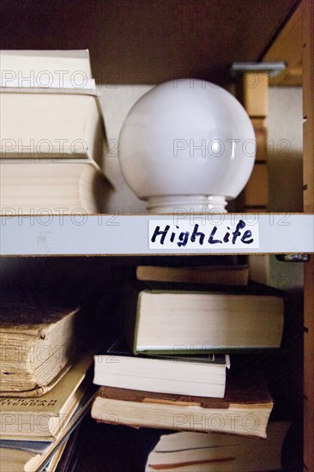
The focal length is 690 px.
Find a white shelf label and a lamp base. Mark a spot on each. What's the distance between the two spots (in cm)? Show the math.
White shelf label: pixel (204, 233), depth ≈ 58.1 cm
Lamp base: pixel (187, 203), depth ≈ 68.1 cm
Offset across the image ≈ 3.2 cm
Depth offset = 68.1 - 58.1 = 10.0 cm
Total distance = sqrt(offset across the image^2 + depth offset^2) = sqrt(3.2^2 + 10.0^2) = 10.5 cm
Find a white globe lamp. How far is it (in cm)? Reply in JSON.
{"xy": [186, 148], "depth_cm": 65.9}
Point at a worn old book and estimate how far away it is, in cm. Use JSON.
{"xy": [190, 410], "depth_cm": 63.0}
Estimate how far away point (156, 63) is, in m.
0.85
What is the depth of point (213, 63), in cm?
85.8
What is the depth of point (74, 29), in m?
0.77
